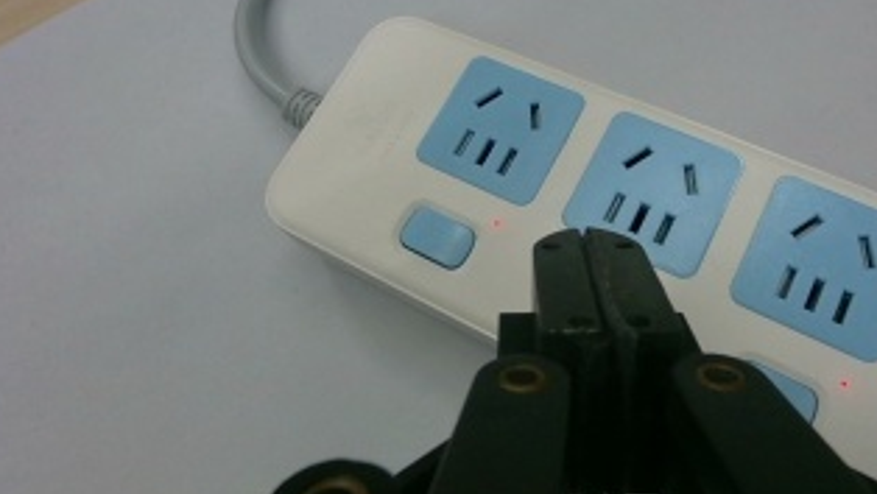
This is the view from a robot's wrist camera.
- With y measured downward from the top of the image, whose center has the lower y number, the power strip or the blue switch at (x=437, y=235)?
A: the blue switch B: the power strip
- B
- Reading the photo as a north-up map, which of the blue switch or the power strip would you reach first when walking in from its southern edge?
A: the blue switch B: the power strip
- A
